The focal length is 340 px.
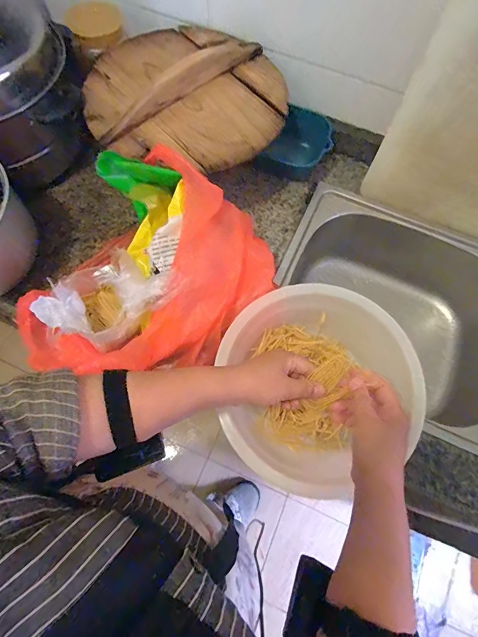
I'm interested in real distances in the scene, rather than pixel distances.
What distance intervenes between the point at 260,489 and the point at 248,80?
3.810 feet

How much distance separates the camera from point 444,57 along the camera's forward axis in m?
0.492

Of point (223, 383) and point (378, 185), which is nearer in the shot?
point (223, 383)

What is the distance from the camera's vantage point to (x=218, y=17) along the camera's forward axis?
632 mm

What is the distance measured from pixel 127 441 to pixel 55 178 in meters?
0.565

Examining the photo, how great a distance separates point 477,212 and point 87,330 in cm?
69.0

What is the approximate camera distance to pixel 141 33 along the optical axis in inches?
25.12

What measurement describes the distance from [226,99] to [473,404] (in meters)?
0.672

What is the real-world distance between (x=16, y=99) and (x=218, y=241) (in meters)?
0.399

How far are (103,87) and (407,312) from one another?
754mm

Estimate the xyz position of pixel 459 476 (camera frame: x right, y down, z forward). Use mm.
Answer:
(327, 235, 510)

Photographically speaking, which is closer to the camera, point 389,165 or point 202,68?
point 202,68

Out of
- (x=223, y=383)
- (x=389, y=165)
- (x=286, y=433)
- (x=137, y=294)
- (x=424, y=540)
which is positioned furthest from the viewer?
(x=424, y=540)

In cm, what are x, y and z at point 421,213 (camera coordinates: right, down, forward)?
(35.2, -20.2, 66.1)

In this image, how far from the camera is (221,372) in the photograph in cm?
36.0

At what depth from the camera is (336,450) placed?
50.1 cm

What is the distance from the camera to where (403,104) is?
1.826 feet

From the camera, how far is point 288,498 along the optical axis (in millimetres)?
1165

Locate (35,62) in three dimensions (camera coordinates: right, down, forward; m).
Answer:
(-0.314, -0.396, 0.531)

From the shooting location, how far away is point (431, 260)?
2.501 ft

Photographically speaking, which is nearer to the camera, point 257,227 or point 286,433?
point 286,433

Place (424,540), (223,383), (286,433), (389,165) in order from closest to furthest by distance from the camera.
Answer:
(223,383), (286,433), (389,165), (424,540)

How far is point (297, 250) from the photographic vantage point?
649 mm
